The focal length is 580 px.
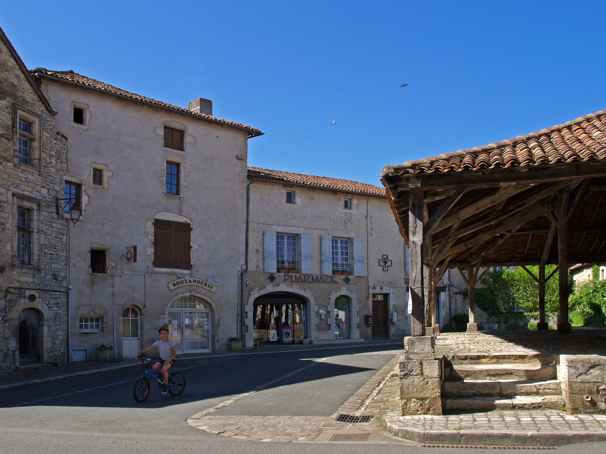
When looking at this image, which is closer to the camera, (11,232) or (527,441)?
(527,441)

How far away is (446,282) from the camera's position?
1149 inches

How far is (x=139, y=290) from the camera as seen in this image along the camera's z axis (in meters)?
18.8

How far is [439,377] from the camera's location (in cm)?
637

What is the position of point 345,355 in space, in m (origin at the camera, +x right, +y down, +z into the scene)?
(1.22, 3.68, 16.77)

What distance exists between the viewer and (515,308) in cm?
2822

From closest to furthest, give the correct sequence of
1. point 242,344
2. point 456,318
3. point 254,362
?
point 254,362
point 242,344
point 456,318

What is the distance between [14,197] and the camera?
14.6 metres

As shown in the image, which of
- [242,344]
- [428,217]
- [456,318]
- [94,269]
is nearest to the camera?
[428,217]

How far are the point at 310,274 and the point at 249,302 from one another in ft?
9.97

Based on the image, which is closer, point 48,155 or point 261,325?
point 48,155

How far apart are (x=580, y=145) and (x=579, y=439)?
11.2 ft

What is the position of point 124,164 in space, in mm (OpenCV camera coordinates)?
(-5779, -2027, 19012)

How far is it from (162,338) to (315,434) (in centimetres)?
377

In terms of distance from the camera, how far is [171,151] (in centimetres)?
2031

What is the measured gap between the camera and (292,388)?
9.81 m

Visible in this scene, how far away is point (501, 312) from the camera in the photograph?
90.4 feet

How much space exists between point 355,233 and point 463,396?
734 inches

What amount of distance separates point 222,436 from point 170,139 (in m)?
15.6

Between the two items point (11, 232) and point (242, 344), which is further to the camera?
point (242, 344)

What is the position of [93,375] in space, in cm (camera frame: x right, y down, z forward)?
(-494, 351, 1384)

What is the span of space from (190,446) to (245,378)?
19.0 feet

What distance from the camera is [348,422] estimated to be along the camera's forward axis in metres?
6.83
